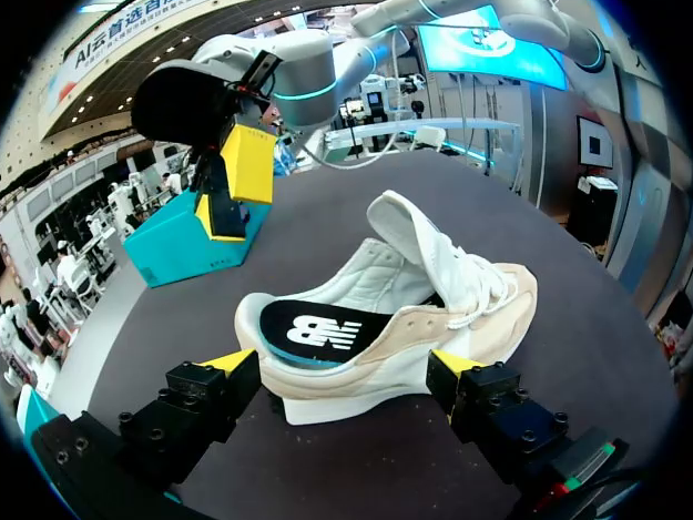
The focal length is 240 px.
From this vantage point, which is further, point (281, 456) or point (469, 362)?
point (281, 456)

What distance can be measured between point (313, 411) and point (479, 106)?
13.976ft

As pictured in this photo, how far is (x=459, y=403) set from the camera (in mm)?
68

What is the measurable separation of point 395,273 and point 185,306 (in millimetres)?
380

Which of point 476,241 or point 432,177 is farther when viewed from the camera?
point 432,177

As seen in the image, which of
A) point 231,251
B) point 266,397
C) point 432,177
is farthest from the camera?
point 432,177

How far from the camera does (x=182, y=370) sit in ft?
0.197

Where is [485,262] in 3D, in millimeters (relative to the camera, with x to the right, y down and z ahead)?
(120, 1, 179)

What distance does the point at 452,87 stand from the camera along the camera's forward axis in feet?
10.255

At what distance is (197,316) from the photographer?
1.064 ft

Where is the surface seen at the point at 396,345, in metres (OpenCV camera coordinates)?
(0.030, 0.051, 0.132)

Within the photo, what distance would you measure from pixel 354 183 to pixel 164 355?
2.083ft

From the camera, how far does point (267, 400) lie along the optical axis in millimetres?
200

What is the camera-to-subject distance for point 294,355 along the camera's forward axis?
0.457 feet

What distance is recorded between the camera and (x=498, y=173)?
92.27 inches

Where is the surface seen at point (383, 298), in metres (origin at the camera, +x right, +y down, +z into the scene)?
(0.031, 0.033, 0.197)

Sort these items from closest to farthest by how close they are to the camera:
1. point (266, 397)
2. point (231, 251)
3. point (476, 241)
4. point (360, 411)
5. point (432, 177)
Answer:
point (360, 411) → point (266, 397) → point (476, 241) → point (231, 251) → point (432, 177)

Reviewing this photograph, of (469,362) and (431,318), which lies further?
(431,318)

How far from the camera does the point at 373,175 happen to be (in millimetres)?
701

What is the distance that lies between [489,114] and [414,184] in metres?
3.536

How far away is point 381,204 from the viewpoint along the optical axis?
0.463ft

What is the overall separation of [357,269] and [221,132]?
0.150 m

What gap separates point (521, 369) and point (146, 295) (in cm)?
70.6
